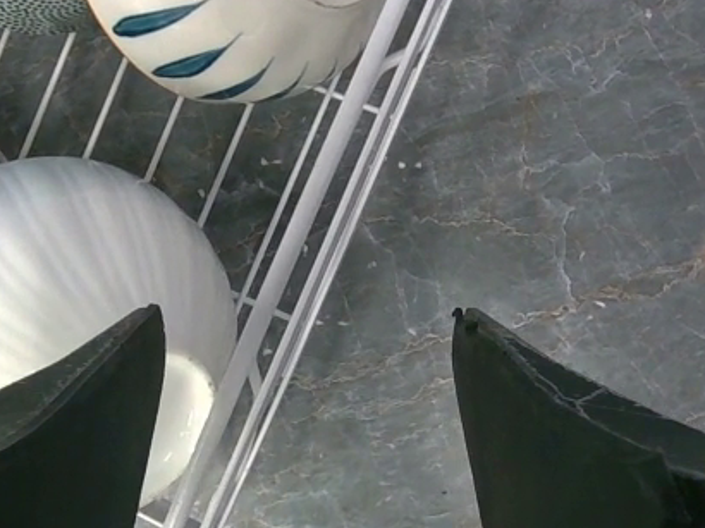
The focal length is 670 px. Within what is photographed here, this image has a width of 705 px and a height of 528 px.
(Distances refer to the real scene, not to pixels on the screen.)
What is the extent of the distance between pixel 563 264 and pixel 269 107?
0.474ft

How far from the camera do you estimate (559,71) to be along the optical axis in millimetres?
291

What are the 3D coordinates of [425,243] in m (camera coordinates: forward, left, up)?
(0.293, -0.031, 0.009)

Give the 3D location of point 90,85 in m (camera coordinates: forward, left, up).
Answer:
(0.302, 0.121, 0.083)

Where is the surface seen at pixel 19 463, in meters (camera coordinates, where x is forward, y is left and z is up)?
(0.075, 0.038, -0.023)

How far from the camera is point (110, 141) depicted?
302mm

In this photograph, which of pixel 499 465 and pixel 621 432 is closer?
pixel 621 432

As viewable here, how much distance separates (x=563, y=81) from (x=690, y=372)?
0.13 metres

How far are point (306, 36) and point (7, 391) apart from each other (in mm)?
136

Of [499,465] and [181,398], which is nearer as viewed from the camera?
[499,465]

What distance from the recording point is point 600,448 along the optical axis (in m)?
0.08

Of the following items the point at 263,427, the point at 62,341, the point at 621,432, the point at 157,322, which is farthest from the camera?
the point at 263,427

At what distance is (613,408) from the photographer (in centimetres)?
9.4

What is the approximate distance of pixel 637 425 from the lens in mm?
87

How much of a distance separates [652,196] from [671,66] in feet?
0.18

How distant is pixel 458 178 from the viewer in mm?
292

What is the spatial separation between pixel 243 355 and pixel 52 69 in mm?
204

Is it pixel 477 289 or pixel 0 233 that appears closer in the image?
pixel 0 233

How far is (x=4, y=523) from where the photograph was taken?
71 millimetres

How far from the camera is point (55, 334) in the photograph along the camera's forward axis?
16.3cm

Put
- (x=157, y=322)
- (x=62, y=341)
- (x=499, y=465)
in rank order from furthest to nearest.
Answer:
(x=62, y=341), (x=157, y=322), (x=499, y=465)

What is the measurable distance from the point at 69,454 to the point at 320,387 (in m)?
0.21

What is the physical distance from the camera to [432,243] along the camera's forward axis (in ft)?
0.96
